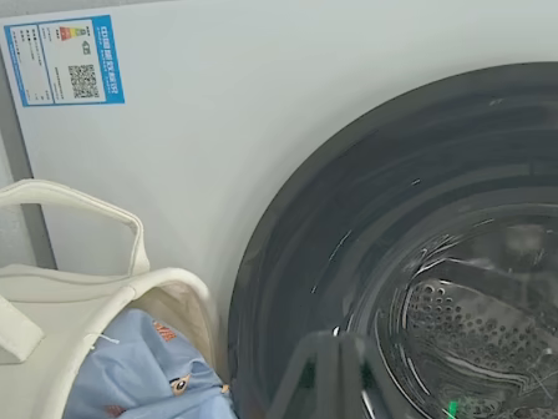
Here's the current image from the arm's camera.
Q1. Find the true width of the blue sticker. Reply in plain English.
A1. About 6.5 cm, judging by the image.

Q2. If I'm looking through this camera, how far away is the blue sticker? Reply in plain English.
A2. Maybe 48.8 cm.

